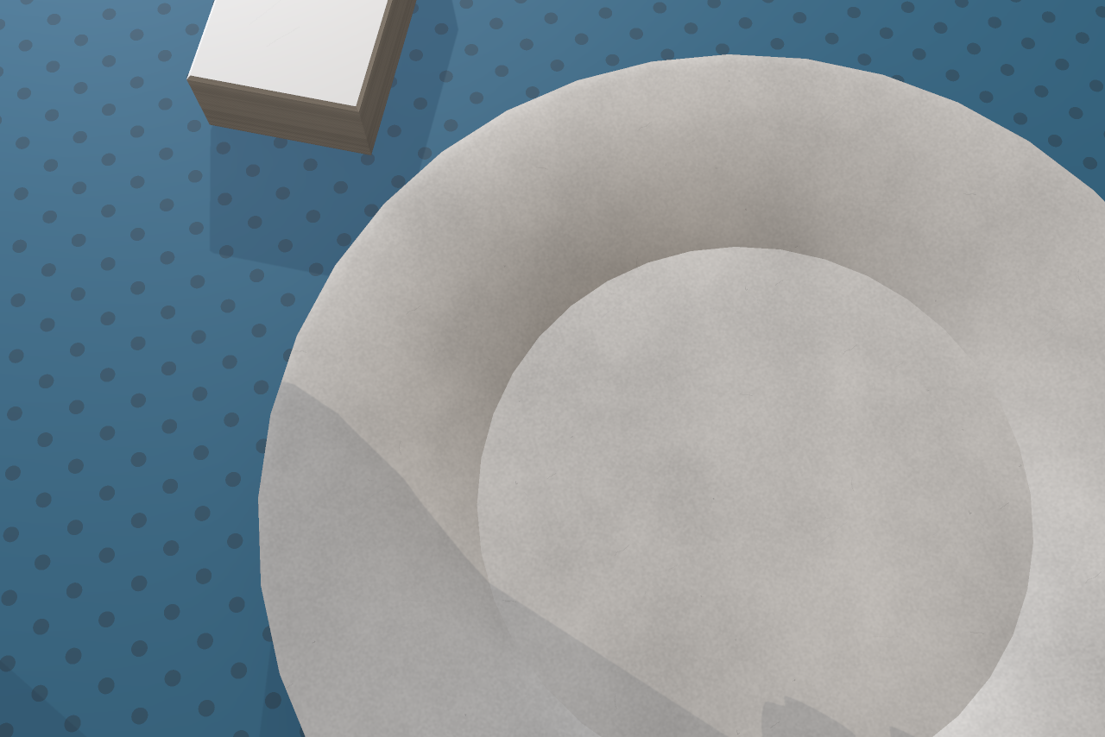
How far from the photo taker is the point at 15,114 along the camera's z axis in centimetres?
31.0

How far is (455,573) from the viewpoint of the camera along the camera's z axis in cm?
26.6

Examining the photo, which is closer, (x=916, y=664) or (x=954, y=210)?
(x=916, y=664)

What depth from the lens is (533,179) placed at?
11.42 inches

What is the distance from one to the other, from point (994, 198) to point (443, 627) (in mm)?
158

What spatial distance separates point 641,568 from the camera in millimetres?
269

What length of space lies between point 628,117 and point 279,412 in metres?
0.106

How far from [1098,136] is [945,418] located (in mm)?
87

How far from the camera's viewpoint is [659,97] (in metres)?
0.296

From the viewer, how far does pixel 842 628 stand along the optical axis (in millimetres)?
264

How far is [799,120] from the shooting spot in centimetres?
29.5

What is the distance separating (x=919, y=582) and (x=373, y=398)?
124 millimetres

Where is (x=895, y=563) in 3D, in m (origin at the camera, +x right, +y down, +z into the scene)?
(0.074, 0.042, 0.269)

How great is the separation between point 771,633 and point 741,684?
1.3cm

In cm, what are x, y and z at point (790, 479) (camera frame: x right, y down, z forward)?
(5.2, 2.4, 27.5)

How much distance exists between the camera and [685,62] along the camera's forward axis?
29.7 cm

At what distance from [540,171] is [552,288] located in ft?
0.091

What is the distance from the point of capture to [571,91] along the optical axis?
295 millimetres

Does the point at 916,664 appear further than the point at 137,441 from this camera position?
No

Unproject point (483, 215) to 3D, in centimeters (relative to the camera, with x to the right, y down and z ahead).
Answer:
(-1.6, -3.5, 28.7)

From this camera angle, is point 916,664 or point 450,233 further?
point 450,233
